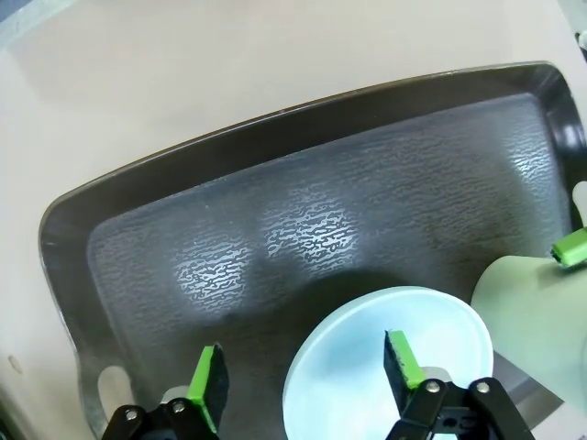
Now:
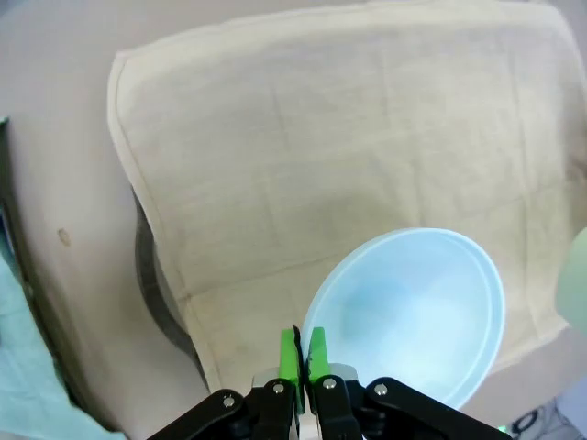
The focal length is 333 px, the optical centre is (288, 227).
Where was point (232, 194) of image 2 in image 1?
[177, 330]
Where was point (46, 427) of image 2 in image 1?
out of view
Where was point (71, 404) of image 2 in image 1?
out of view
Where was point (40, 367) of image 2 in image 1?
out of view
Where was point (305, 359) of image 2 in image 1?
on the gripper
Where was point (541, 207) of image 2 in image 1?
hidden
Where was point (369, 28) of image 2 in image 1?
[325, 96]
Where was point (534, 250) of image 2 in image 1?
hidden
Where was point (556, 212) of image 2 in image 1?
hidden
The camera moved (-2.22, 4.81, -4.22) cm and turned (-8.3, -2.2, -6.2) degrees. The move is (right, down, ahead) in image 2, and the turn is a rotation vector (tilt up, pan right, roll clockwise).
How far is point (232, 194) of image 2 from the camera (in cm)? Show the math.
Match in image 1: (177, 330)
Lens distortion: too large to triangulate
Estimated depth: about 22.6 cm
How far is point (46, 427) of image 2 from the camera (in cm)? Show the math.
Match in image 1: out of view, so can't triangulate
Estimated depth: about 22.5 cm
